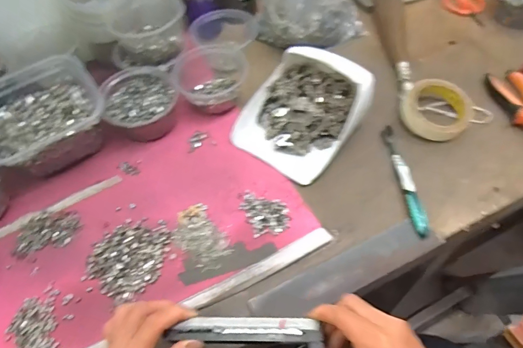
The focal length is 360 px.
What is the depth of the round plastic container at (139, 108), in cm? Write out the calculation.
Edge pixels: (103, 99), (178, 99)
Real size across the line of sight ≈ 11.5 cm
Apparent size = 178 − 103 = 75 px
Distance from the camera = focal length × real size ÷ apparent size = 360 × 11.5 ÷ 75 = 55.2 cm
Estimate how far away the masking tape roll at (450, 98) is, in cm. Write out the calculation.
Edge pixels: (398, 109), (472, 109)
Real size across the line of sight ≈ 10.9 cm
Apparent size = 472 − 398 = 74 px
Distance from the camera = focal length × real size ÷ apparent size = 360 × 10.9 ÷ 74 = 53.0 cm
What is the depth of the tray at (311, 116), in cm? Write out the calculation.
Edge pixels: (339, 54), (269, 165)
Real size across the line of sight ≈ 18.7 cm
Apparent size = √((339 − 269)² + (165 − 54)²) = 131 px
Distance from the camera = focal length × real size ÷ apparent size = 360 × 18.7 ÷ 131 = 51.4 cm
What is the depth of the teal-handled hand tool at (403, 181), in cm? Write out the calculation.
Edge pixels: (385, 127), (426, 237)
Real size across the line of sight ≈ 16.0 cm
Apparent size = √((426 − 385)² + (237 − 127)²) = 117 px
Distance from the camera = focal length × real size ÷ apparent size = 360 × 16.0 ÷ 117 = 49.2 cm
